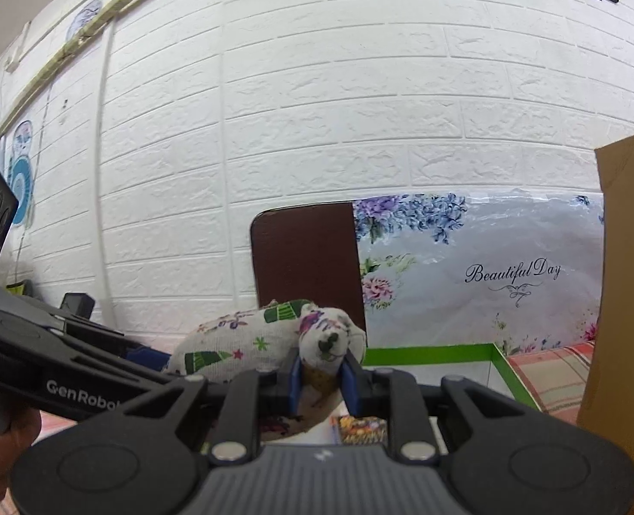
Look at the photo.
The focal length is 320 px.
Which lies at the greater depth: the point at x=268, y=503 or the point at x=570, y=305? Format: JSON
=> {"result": "point at x=570, y=305"}
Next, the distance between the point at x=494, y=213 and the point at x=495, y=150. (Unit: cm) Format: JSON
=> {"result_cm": 10.8}
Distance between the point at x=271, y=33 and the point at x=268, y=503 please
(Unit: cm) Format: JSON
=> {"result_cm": 62.6}
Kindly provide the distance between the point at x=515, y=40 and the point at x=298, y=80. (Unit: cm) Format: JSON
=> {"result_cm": 40.5}
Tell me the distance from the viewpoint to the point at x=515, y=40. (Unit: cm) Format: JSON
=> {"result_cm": 39.2}
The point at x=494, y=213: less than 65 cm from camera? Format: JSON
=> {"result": true}
